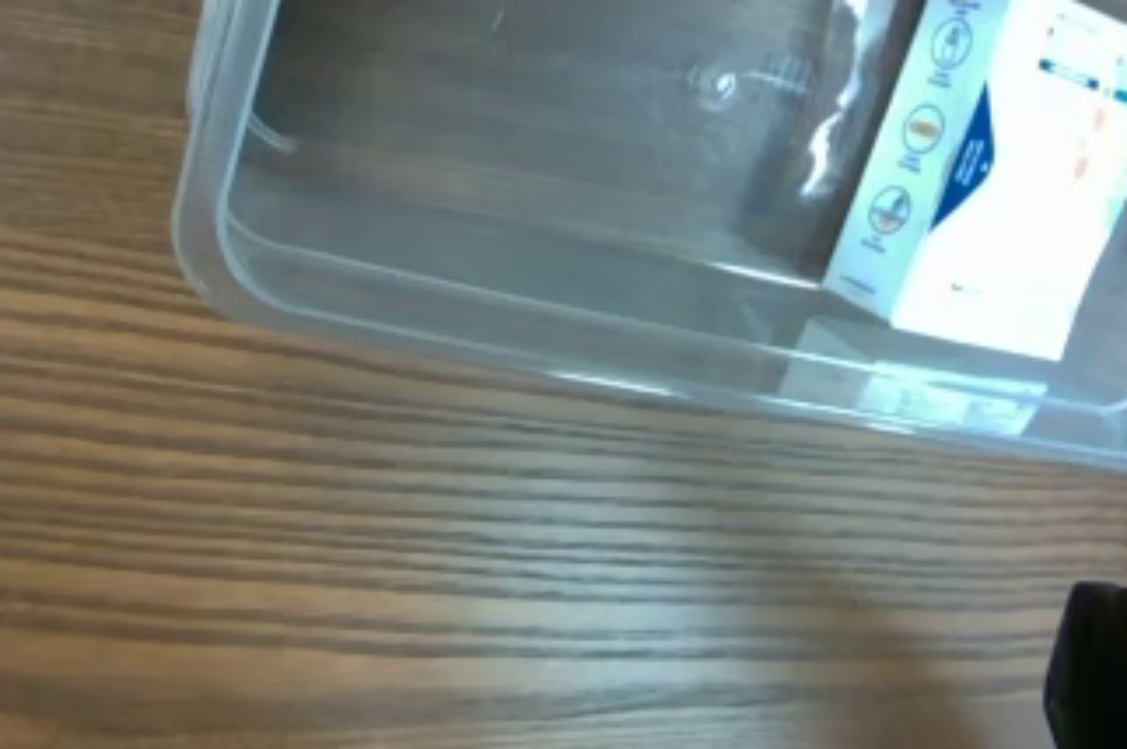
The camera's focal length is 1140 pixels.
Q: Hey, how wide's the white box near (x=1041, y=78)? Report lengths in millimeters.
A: 79 mm.
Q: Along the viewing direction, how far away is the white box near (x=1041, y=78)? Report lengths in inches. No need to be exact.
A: 13 in.
